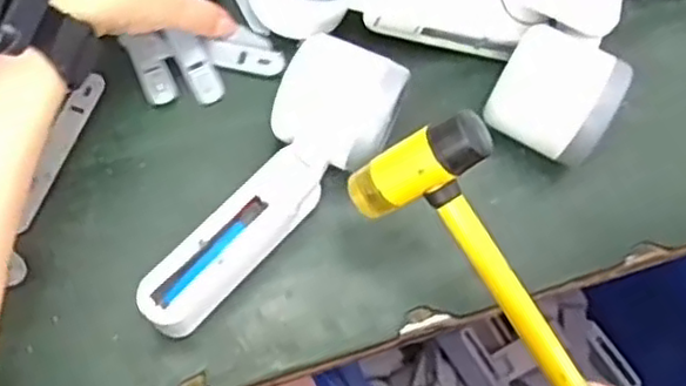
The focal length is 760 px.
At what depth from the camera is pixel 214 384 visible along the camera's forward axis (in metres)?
0.354

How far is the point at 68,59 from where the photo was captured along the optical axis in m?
0.304

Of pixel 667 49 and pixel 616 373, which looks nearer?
pixel 667 49

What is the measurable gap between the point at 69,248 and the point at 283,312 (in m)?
0.111

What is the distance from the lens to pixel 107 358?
354 millimetres

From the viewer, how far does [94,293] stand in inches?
14.36

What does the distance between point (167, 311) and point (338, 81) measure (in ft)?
0.447

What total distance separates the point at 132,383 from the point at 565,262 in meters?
0.220

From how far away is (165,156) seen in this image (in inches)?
15.60

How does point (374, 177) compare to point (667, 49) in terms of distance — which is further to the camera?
point (667, 49)

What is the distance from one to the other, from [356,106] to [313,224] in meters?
0.065

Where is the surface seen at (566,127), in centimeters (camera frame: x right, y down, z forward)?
(10.7, -3.3, 37.7)

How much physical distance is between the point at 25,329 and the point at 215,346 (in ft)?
0.300

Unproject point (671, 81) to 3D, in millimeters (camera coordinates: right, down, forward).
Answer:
(182, -64, 441)

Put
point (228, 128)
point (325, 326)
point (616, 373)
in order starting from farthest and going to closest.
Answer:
point (616, 373)
point (228, 128)
point (325, 326)

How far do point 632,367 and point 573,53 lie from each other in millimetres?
818

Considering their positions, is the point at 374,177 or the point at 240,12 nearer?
the point at 374,177

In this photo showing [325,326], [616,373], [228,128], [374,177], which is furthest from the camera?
[616,373]

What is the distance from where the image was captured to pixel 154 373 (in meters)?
0.352

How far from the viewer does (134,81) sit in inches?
16.01

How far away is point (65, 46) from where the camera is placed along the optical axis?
30.1 cm

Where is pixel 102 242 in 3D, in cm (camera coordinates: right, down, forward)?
(-12.1, 2.5, 37.5)

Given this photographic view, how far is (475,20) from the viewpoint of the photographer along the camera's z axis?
1.348ft
